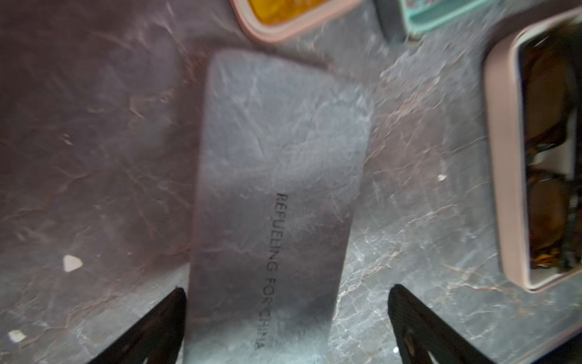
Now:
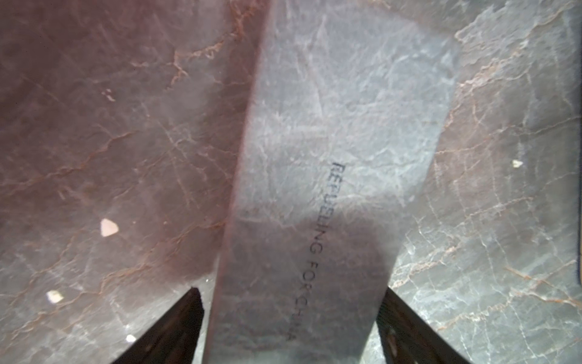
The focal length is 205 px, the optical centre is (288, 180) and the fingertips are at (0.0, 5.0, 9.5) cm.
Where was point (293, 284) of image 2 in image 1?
[255, 300]
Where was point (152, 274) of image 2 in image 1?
[118, 304]
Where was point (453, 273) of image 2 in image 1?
[399, 274]
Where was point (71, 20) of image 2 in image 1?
[24, 73]
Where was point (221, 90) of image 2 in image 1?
[177, 130]
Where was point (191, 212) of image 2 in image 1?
[155, 242]
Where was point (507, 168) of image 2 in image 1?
[434, 181]
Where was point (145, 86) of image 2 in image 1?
[102, 130]
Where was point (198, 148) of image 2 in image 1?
[158, 183]
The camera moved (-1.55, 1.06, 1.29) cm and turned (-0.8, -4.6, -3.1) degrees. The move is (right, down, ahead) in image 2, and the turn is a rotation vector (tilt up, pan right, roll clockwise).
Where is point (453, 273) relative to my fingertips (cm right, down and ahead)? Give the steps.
Same point in image 1: (399, 274)
Lens distortion: small
With the camera's turn undone = (399, 274) rotated by (0.8, 4.6, 3.1) degrees = (415, 281)
Shift in x = 415 - 453 = -38 px
Pixels from centre = 415 - 288 = 127 px
Depth = (focal length * move right - pixels from centre * move ahead) / shift = (205 * (-1.55) - 127 * 1.29) / (-38) = (-317.75 - 163.83) / (-38) = -481.58 / (-38) = 12.7 cm
Right of the camera ~ 10.3 cm
Down from the camera ~ 5.4 cm
Offset = (right, down, depth) - fingertips = (10.3, 5.4, 12.7) - (0.0, 5.0, 9.5) = (10.3, 0.4, 3.2) cm
Would closing now pinch that exact spot? no
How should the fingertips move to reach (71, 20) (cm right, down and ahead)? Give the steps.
Same point in image 1: (24, 73)
Lens distortion: small
With the camera's turn undone = (24, 73) rotated by (0.8, 4.6, 3.1) degrees = (68, 67)
Shift in y = 67 - 20 = 47 px
Pixels from centre = 67 - 180 = -113 px
Depth = (focal length * move down - pixels from centre * move ahead) / shift = (205 * 1.06 - (-113) * 1.29) / 47 = (217.3 - (-145.77)) / 47 = 363.07 / 47 = 7.7 cm
Right of the camera ~ -8.2 cm
Down from the camera ~ -5.7 cm
Offset = (right, down, depth) - fingertips = (-8.2, -5.7, 7.7) - (0.0, 5.0, 9.5) = (-8.2, -10.7, -1.8) cm
Would closing now pinch that exact spot? no
